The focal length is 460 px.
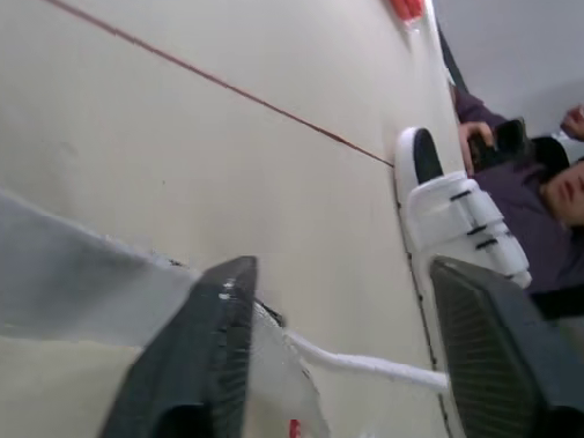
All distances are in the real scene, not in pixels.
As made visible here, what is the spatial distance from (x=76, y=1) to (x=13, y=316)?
0.286 feet

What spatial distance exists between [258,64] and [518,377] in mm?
170

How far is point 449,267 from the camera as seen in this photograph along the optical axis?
9.2 centimetres

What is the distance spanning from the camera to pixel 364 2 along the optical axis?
38.0cm

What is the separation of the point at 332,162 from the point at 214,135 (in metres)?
0.100

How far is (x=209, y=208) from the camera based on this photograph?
14.5 centimetres

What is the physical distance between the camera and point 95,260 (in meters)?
0.084

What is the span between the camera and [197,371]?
0.197 ft

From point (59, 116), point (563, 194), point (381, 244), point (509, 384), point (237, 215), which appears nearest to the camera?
point (509, 384)

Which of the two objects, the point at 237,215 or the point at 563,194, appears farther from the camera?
the point at 563,194

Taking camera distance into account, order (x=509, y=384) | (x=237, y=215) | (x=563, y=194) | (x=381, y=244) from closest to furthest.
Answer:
(x=509, y=384), (x=237, y=215), (x=381, y=244), (x=563, y=194)

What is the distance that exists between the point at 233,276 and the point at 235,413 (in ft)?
0.076

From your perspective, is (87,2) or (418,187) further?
(418,187)

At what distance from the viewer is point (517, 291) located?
0.075m

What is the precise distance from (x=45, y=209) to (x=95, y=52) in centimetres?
4.9

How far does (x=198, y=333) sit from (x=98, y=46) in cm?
9.4

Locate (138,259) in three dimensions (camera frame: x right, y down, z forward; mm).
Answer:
(-30, 8, 90)

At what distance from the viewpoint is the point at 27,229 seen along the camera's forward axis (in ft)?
0.260

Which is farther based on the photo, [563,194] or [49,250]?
[563,194]

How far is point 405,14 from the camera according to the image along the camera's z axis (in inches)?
19.20

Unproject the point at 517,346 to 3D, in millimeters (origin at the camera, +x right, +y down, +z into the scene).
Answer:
(31, 18, 62)

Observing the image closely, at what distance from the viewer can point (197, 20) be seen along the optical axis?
16.8cm

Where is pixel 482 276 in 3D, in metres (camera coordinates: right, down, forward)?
(0.035, 0.010, 0.081)
